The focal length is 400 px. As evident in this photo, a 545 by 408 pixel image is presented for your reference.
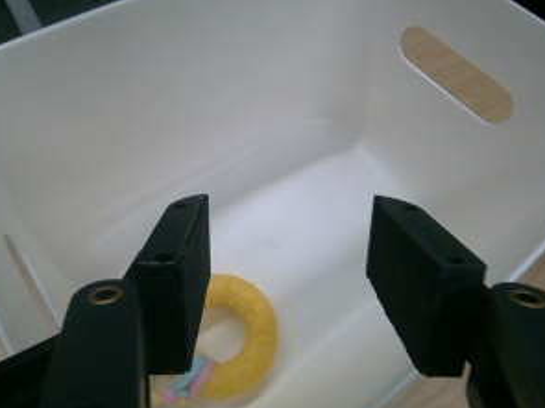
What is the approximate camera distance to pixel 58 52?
163mm

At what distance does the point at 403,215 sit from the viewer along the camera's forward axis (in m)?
0.093

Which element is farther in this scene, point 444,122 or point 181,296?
point 444,122

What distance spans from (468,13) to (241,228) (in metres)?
0.187

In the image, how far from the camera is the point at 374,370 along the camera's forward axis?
0.252 metres

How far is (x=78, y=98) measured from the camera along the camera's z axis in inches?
7.28

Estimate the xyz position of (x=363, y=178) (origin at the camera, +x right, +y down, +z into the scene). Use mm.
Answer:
(71, -20, 320)

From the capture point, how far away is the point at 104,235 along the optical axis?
25.5 cm

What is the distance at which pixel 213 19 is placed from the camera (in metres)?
0.208

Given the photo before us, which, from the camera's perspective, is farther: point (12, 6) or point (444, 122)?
point (12, 6)

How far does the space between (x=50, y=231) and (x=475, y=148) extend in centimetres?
26.0

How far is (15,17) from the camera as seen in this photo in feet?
3.884

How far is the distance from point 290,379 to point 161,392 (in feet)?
0.251

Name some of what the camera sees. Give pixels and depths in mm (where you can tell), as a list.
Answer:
- tub (89,122): 199 mm
- yellow ring-shaped toy (244,338)

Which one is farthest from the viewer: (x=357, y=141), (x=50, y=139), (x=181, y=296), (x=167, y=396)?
(x=357, y=141)

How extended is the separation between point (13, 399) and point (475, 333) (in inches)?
3.17

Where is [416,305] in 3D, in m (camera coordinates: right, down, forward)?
(0.029, 0.021, 0.083)

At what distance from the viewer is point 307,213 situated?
0.297 meters
